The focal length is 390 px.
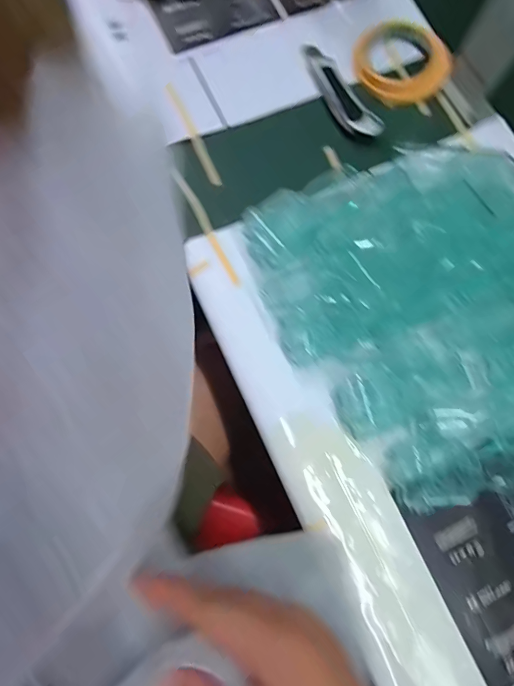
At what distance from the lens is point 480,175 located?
399 millimetres

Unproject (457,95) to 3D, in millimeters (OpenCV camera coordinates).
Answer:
(233, -288, 457)

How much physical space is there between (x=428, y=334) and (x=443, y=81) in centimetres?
31.5

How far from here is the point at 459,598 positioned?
0.342m

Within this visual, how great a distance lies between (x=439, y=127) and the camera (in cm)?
44.6

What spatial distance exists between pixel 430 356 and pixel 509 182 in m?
0.200

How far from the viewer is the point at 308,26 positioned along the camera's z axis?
1.620ft

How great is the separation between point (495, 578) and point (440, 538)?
5.5 centimetres

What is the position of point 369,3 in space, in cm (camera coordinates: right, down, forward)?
(14.4, -43.4, 50.2)

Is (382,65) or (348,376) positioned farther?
(382,65)

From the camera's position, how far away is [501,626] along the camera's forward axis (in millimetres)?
336

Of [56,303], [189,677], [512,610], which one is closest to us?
[56,303]

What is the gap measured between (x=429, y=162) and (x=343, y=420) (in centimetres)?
28.7

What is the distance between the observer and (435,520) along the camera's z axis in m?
0.354

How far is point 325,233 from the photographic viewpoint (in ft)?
1.213

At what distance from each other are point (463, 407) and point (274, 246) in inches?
9.02

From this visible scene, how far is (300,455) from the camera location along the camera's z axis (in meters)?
0.367

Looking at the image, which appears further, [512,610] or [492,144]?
[492,144]

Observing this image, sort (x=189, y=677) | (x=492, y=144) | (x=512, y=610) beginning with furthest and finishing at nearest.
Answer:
(x=492, y=144) > (x=512, y=610) > (x=189, y=677)

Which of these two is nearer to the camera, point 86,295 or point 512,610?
point 86,295

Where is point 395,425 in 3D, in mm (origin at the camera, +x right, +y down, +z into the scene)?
(124, 74, 352)

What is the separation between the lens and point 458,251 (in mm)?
346

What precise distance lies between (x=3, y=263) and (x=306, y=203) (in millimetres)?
291
